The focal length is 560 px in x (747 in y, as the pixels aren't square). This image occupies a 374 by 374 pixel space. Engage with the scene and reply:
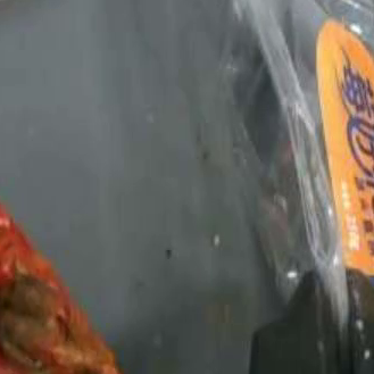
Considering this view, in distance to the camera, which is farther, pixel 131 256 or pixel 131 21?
pixel 131 21

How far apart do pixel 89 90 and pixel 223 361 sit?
0.060 meters

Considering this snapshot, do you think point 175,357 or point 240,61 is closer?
point 175,357

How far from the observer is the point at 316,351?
11.3cm

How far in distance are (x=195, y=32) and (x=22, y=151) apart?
0.228ft

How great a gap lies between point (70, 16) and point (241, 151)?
0.178ft

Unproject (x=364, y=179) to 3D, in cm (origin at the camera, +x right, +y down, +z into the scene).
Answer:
(5.4, -0.2, 16.3)

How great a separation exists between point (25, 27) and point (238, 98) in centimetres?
6.3

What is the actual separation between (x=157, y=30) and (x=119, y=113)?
0.030 metres

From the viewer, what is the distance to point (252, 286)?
147 mm

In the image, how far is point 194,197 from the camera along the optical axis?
5.87 inches

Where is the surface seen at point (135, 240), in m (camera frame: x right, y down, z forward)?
(-0.011, 0.010, 0.134)

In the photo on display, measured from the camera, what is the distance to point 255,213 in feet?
0.530

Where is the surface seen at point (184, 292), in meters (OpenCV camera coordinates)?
(0.000, 0.019, 0.135)

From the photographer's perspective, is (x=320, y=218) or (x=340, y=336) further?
(x=320, y=218)

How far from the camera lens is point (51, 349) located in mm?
96

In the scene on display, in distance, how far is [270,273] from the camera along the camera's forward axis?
0.504 feet

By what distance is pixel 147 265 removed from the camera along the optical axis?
132mm

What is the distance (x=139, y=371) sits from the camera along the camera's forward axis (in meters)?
0.120

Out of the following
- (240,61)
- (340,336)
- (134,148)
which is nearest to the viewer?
(340,336)

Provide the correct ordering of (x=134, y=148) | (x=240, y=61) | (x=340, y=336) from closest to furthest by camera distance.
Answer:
(x=340, y=336), (x=134, y=148), (x=240, y=61)

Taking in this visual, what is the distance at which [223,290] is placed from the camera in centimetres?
14.1
